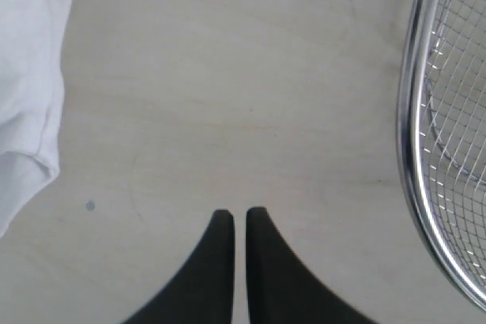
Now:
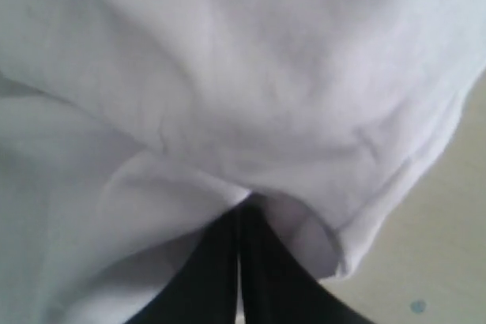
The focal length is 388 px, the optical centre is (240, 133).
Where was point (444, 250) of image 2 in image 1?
[89, 166]
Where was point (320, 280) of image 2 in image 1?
[20, 210]
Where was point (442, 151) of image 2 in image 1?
[55, 104]
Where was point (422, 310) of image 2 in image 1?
[92, 208]
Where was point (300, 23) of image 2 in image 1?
out of view
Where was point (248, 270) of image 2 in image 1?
on the gripper
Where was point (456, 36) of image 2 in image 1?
[33, 39]
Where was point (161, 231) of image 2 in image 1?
out of view
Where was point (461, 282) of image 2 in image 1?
[107, 183]
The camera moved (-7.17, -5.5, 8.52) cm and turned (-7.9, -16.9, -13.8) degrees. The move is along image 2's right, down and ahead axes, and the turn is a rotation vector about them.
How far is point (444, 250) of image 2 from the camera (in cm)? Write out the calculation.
In image 1: (89, 166)
Lens distortion: small
Without the rotation = (89, 166) rotated by (7.9, 16.9, 13.8) degrees = (212, 91)
Disparity in x = 212 - 444 = -232 px
Pixels from centre = 212 - 240 = -28 px
Depth = (focal length * move right - pixels from centre * move ahead) / disparity = (388 * (-7.17) - (-28) * 8.52) / (-232) = (-2781.96 - (-238.56)) / (-232) = -2543.4 / (-232) = 11.0 cm
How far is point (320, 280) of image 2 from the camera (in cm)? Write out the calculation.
In image 1: (20, 210)
Lens distortion: small
Without the rotation = (20, 210) rotated by (7.9, 16.9, 13.8) degrees = (149, 115)
Disparity in x = 149 - 320 = -171 px
Pixels from centre = 149 - 240 = -91 px
Depth = (focal length * move right - pixels from centre * move ahead) / disparity = (388 * (-7.17) - (-91) * 8.52) / (-171) = (-2781.96 - (-775.32)) / (-171) = -2006.64 / (-171) = 11.7 cm
